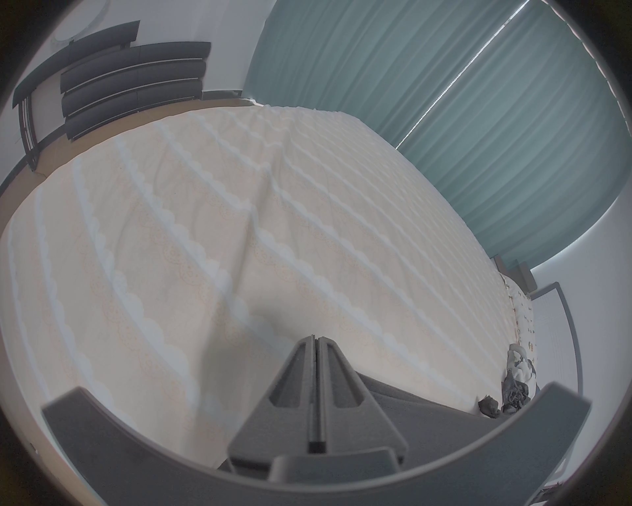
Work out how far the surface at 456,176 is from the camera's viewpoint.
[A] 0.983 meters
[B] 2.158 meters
A

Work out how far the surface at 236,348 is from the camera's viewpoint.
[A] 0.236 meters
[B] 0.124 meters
B

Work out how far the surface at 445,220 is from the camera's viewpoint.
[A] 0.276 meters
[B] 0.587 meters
B

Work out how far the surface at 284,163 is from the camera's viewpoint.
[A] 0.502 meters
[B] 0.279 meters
B

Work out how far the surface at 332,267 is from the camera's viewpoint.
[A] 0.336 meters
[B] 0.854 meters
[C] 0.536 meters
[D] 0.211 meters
D

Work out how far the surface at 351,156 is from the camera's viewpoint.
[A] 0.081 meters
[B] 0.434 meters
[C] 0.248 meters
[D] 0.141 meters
B

